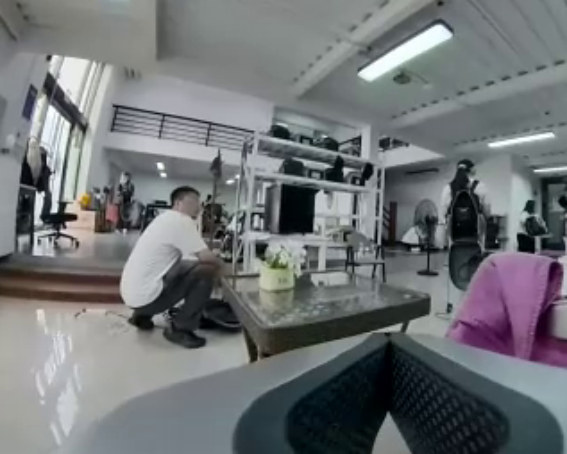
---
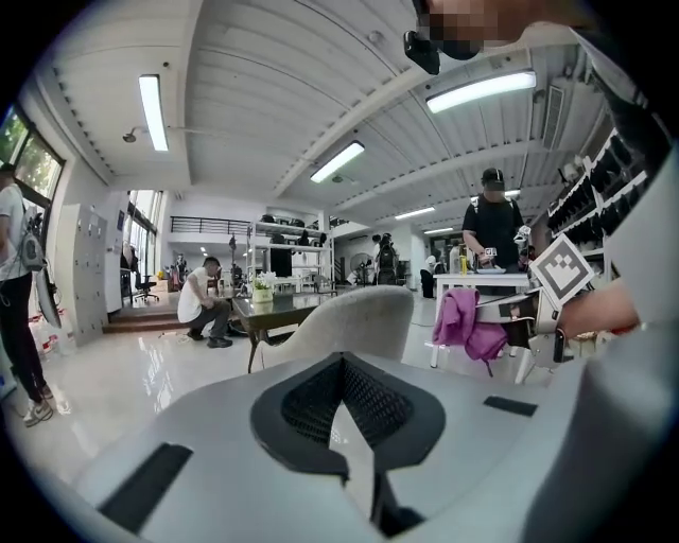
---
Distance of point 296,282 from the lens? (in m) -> Approximately 2.59 metres.
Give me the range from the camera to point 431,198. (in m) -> I'd say 4.07 metres.
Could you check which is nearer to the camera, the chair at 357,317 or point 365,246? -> It's the chair at 357,317.
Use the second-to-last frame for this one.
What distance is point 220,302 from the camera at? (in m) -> Close to 2.59 metres.
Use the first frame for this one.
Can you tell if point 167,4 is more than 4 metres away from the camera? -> Nope
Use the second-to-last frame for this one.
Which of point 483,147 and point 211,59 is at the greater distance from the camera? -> That would be point 483,147.
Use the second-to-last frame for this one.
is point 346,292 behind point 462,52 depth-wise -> Nope
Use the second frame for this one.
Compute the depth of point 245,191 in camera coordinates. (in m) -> The camera is 3.26 metres from point 245,191.
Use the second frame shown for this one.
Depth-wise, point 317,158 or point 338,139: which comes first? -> That's point 338,139.
